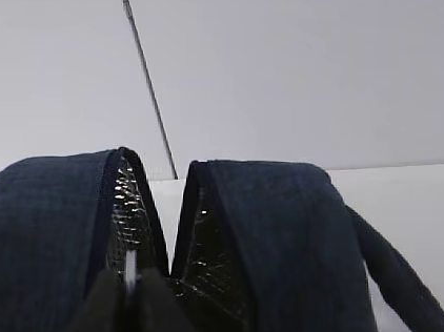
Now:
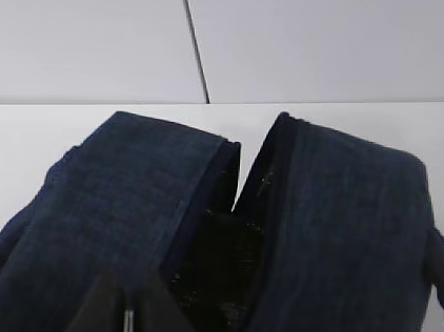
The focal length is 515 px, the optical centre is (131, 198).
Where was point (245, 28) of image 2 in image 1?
[204, 105]
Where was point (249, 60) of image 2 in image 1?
[210, 135]
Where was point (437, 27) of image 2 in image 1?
[377, 95]
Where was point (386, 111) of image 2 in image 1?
[342, 177]
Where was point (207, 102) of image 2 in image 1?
[175, 178]
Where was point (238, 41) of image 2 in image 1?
[198, 117]
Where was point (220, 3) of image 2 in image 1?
[179, 83]
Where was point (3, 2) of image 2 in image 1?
out of view
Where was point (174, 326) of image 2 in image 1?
on the gripper
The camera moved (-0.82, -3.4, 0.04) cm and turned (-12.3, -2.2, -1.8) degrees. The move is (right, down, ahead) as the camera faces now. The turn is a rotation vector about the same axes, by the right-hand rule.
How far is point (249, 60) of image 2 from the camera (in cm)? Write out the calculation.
Match in image 1: (210, 135)
Lens distortion: small
Without the rotation = (210, 135) rotated by (12.3, 2.2, 1.8) degrees = (239, 20)
Shift in y = 20 − 60 = -40 px
Pixels from centre = 20 − 198 = -178 px
Depth = (focal length × move down − pixels from centre × move ahead) ÷ shift = (515 × (-3.4) − (-178) × 0.04) ÷ (-40) = (-1751 − (-7.12)) ÷ (-40) = -1743.88 ÷ (-40) = 43.6 cm
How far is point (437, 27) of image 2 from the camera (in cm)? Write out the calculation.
Match in image 1: (377, 95)
Lens distortion: small
Without the rotation = (377, 95) rotated by (12.3, 2.2, 1.8) degrees = (425, -21)
Shift in y = -21 − 27 = -48 px
Pixels from centre = -21 − 198 = -219 px
Depth = (focal length × move down − pixels from centre × move ahead) ÷ shift = (515 × (-3.4) − (-219) × 0.04) ÷ (-48) = (-1751 − (-8.76)) ÷ (-48) = -1742.24 ÷ (-48) = 36.3 cm
